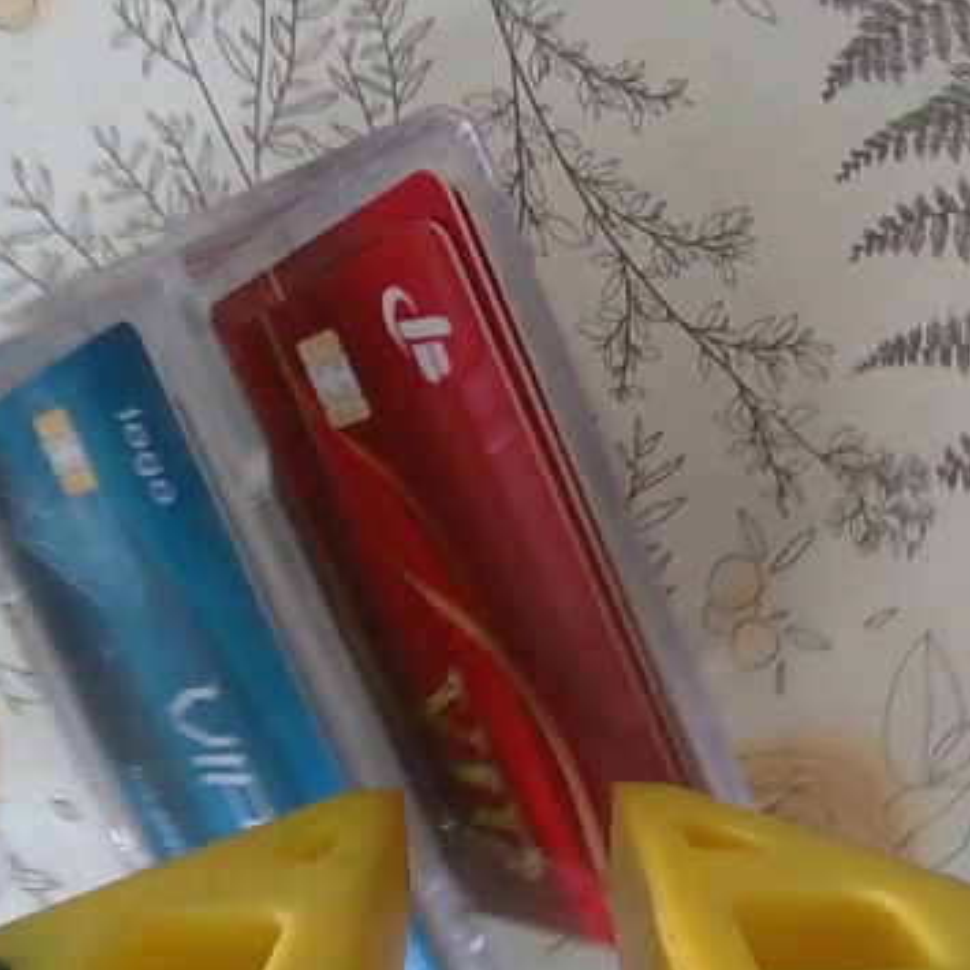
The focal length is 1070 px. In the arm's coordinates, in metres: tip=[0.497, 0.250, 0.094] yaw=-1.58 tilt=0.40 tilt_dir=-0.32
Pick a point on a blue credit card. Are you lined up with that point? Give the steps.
Blue credit card: at (228, 739)
Going straight down, the gripper lands at: (474, 722)
Offset right in the picture ≈ -0.029 m
Offset up in the picture ≈ -0.002 m
Picture right, in the arm's axes = (cos(yaw), sin(yaw)) = (cos(-1.58), sin(-1.58)) = (-0.009, -1.000)
Picture up, in the arm's axes = (-sin(yaw), cos(yaw)) = (1.000, -0.009)
Move = offset right · picture right + offset up · picture up = -0.029 · (-0.009, -1.000) + (-0.002) · (1.000, -0.009) = (-0.002, 0.029) m
Target = tip + move = (0.497, 0.250) + (-0.002, 0.029) = (0.495, 0.279) m
Distance to move = √((-0.002)² + 0.029²) = 0.029 m
Lined up (within 0.02 m)? 0.029 ≥ 0.02, so no
